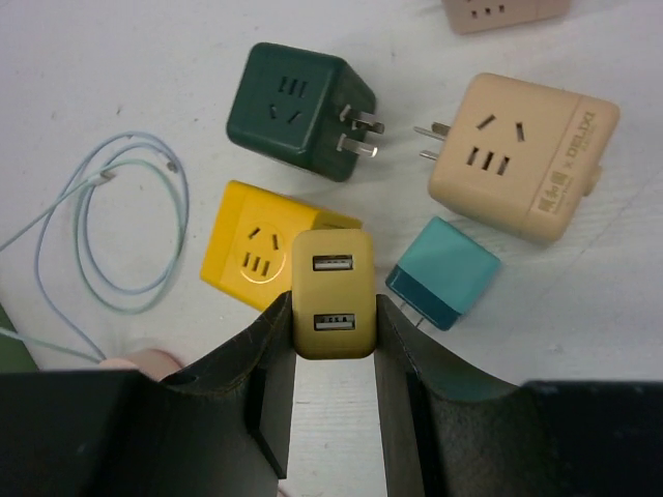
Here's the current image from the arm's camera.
If this photo were rotated 180 degrees, which side of the blue charger would the yellow cube socket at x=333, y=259 be on: left or right?
a) right
b) left
Answer: a) right
Should the photographer's focus distance for the yellow cube socket be set nearer or farther compared with that for the blue charger?
a) farther
b) nearer
Answer: b) nearer
If a robot sorting these two by position mixed up its rule and ordered them left-to-right instead of right-to-left, which comes first, the blue charger or the yellow cube socket?
a) the yellow cube socket
b) the blue charger
Answer: a) the yellow cube socket
If this were one lens of a stereo pair, which would show the larger disparity between left and right images: the blue charger or the yellow cube socket?
a) the blue charger
b) the yellow cube socket
Answer: b) the yellow cube socket
